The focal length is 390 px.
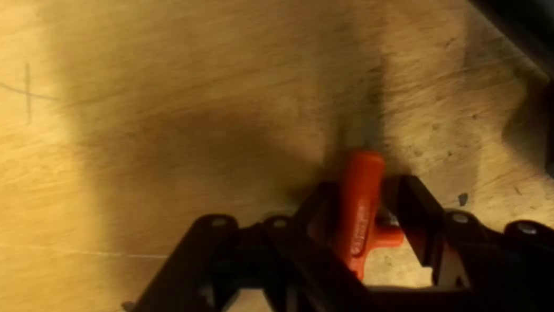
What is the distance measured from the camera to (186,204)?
0.502 ft

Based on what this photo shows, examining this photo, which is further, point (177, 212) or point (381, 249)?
point (381, 249)

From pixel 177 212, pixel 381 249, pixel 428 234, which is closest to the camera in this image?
pixel 428 234

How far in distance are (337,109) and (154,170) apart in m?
0.073

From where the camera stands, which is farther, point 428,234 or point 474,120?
point 474,120

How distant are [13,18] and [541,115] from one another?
0.667ft

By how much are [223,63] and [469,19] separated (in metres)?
0.096

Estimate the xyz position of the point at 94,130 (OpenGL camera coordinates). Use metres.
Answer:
(-0.064, 0.009, -0.138)

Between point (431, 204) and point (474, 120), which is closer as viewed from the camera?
point (431, 204)

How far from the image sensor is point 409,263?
0.593ft

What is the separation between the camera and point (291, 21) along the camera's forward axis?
5.37 inches

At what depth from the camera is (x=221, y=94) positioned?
141mm

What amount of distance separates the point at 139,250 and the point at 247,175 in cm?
5.2

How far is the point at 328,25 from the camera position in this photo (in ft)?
0.455

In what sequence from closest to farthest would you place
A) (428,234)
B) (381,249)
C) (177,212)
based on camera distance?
(428,234) → (177,212) → (381,249)

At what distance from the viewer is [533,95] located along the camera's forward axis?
16.1 centimetres

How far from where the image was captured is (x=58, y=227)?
148mm

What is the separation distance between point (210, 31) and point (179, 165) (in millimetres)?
50

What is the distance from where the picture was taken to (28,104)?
13.2cm

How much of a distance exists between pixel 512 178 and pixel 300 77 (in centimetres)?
11.2

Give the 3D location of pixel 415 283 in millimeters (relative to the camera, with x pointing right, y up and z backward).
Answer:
(67, -61, -185)

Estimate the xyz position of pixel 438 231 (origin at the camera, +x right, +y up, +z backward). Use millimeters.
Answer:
(52, -25, -123)

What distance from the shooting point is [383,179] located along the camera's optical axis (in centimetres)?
16.3
